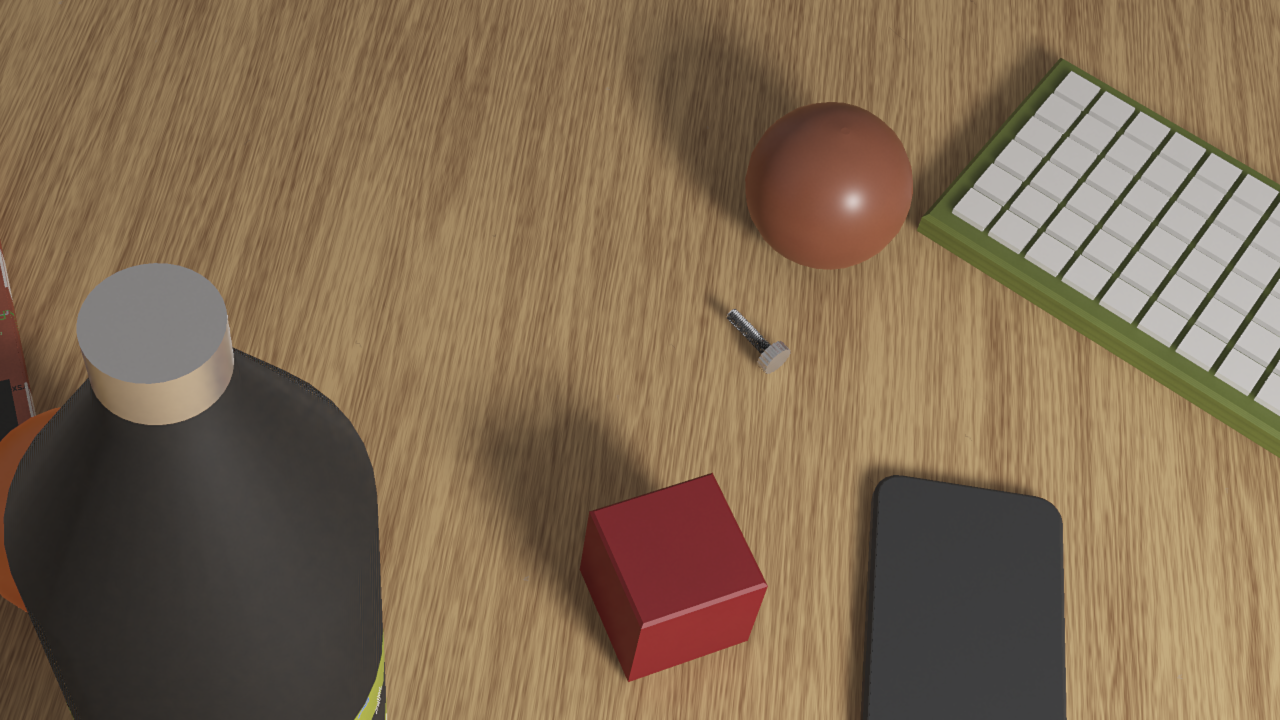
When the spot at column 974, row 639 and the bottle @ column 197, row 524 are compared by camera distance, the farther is the spot at column 974, row 639.
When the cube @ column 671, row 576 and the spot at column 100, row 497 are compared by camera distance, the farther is the cube @ column 671, row 576.
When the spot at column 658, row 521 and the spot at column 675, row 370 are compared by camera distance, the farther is the spot at column 675, row 370.
